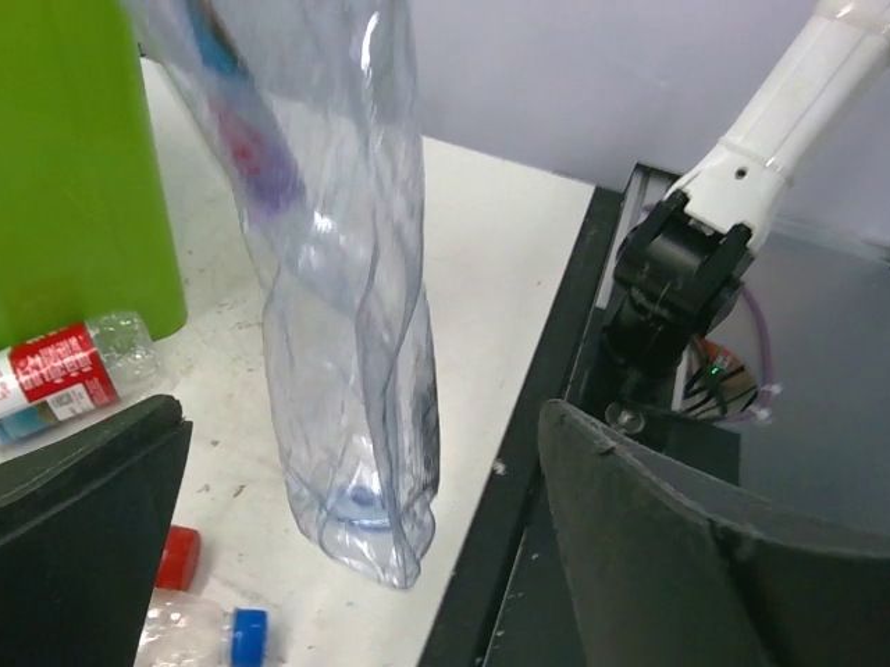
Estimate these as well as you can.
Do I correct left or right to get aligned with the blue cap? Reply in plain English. Left.
